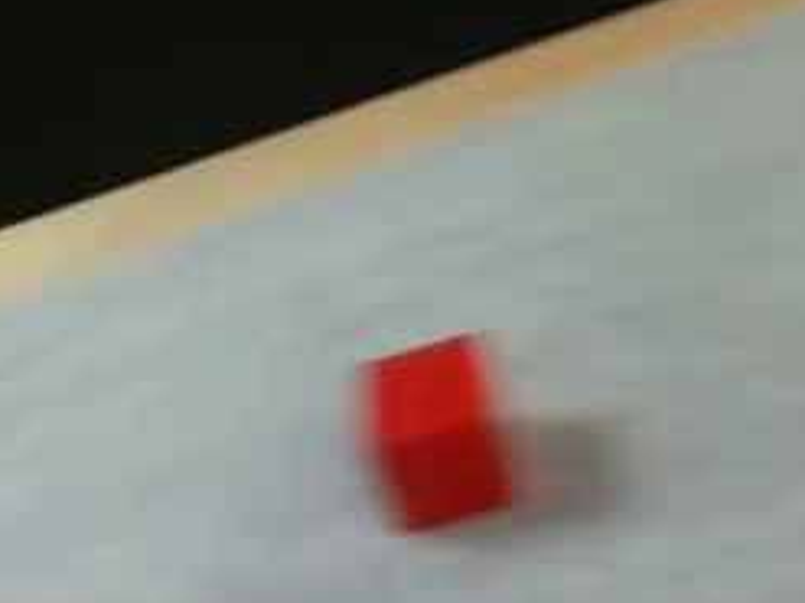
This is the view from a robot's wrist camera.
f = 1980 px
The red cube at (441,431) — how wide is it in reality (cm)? About 4.1 centimetres
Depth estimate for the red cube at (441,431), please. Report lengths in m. About 0.578 metres
